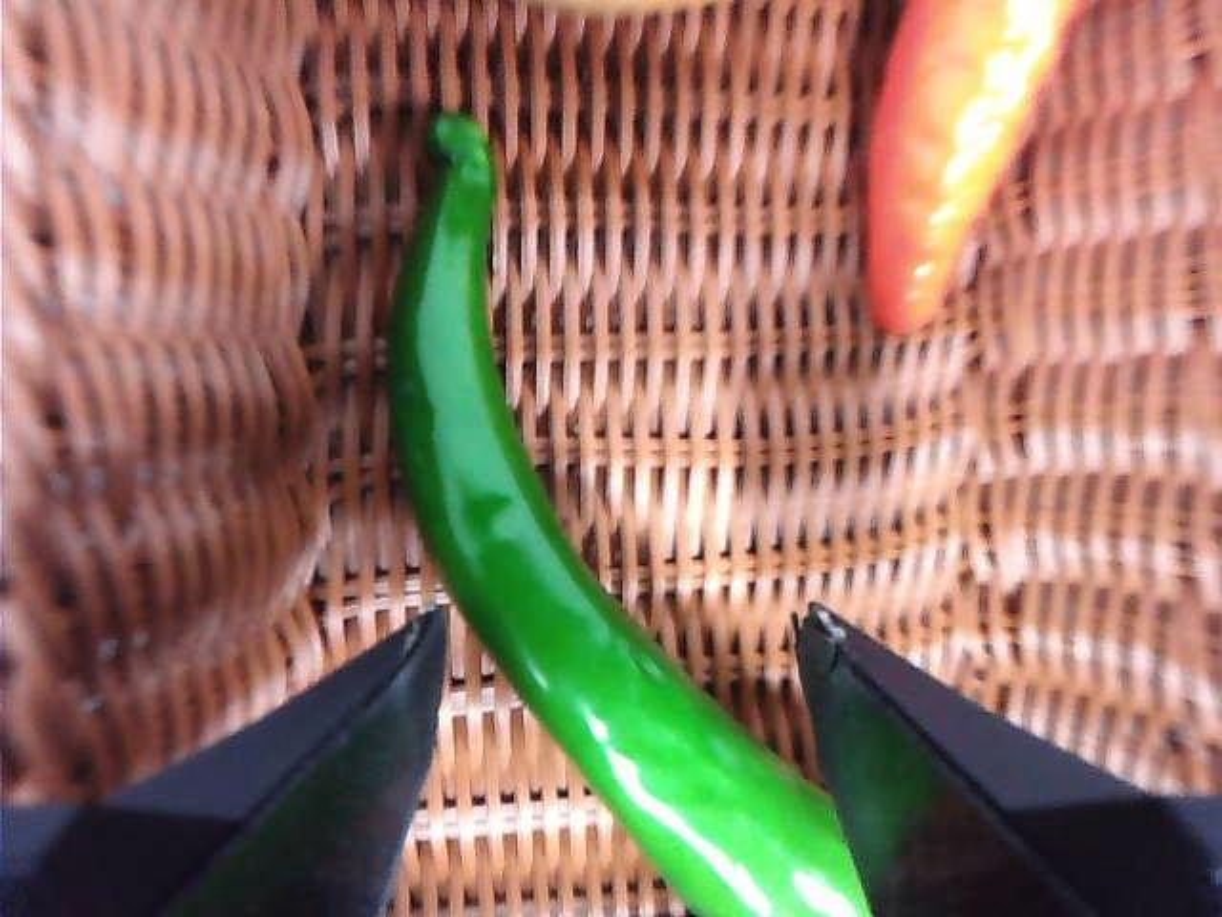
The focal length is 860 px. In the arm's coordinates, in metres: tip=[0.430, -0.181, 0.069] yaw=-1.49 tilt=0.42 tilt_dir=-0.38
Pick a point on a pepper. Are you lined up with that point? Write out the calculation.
Pepper: pixel (527, 591)
Spot straight below the gripper: (614, 648)
Gap right in the image ≈ -0.013 m
Gap up in the image ≈ 0.009 m
Image right, in the arm's axes = (cos(yaw), sin(yaw)) = (cos(-1.49), sin(-1.49)) = (0.081, -0.997)
Image up, in the arm's axes = (-sin(yaw), cos(yaw)) = (0.997, 0.081)
Move = gap right × image right + gap up × image up = -0.013 × (0.081, -0.997) + 0.009 × (0.997, 0.081) = (0.008, 0.014) m
Target = tip + move = (0.430, -0.181) + (0.008, 0.014) = (0.438, -0.167) m
Length of the move = √(0.008² + 0.014²) = 0.016 m
Lined up (within 0.02 m)? 0.016 < 0.02, so yes
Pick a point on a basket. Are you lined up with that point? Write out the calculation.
Basket: pixel (1148, 495)
Spot straight below the gripper: (614, 648)
Gap right in the image ≈ 0.100 m
Gap up in the image ≈ 0.023 m
Image right, in the arm's axes = (cos(yaw), sin(yaw)) = (cos(-1.49), sin(-1.49)) = (0.081, -0.997)
Image up, in the arm's axes = (-sin(yaw), cos(yaw)) = (0.997, 0.081)
Move = gap right × image right + gap up × image up = 0.100 × (0.081, -0.997) + 0.023 × (0.997, 0.081) = (0.031, -0.098) m
Target = tip + move = (0.430, -0.181) + (0.031, -0.098) = (0.461, -0.279) m
Length of the move = √(0.031² + (-0.098)²) = 0.103 m
Lined up (within 0.02 m)? 0.103 ≥ 0.02, so no
